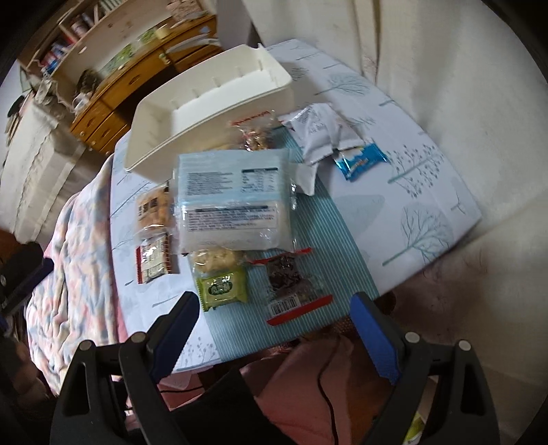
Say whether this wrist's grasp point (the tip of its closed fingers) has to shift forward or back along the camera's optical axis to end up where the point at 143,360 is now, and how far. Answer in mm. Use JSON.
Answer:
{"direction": "back", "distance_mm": 69}

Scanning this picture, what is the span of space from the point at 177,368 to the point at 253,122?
411mm

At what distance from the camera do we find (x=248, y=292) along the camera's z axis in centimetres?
27.3

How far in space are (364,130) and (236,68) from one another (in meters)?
0.334

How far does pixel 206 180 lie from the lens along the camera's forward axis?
0.787 ft

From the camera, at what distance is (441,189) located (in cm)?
23.9

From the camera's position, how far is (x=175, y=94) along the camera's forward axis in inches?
15.16

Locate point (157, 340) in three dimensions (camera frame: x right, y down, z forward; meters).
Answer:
(-0.050, 0.044, 0.071)

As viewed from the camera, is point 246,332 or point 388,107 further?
point 388,107

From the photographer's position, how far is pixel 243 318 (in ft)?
0.871

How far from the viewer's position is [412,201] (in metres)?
0.249

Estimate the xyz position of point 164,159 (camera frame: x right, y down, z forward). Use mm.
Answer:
(-186, -129, 302)

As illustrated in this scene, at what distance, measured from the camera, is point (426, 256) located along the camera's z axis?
0.226 meters

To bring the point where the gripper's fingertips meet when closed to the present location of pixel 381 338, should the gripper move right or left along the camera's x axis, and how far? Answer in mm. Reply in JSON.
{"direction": "right", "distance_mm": 47}

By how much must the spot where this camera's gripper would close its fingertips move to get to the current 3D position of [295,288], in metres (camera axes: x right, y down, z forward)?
(0.025, 0.030, 0.130)

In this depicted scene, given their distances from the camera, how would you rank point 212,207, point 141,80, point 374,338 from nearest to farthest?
point 374,338
point 212,207
point 141,80

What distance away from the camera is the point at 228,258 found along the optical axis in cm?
26.0

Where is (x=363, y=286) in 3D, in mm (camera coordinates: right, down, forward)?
(110, 63, 240)

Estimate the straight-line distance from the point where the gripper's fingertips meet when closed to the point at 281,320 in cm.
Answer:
14.1

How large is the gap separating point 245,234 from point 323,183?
133 millimetres

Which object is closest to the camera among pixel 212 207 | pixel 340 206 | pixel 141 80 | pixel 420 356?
pixel 420 356

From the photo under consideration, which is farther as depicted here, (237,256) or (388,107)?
(388,107)

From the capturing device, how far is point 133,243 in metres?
0.350

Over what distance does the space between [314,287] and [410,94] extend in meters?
0.353

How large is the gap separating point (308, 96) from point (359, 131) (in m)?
0.131

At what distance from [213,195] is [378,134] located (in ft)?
0.900
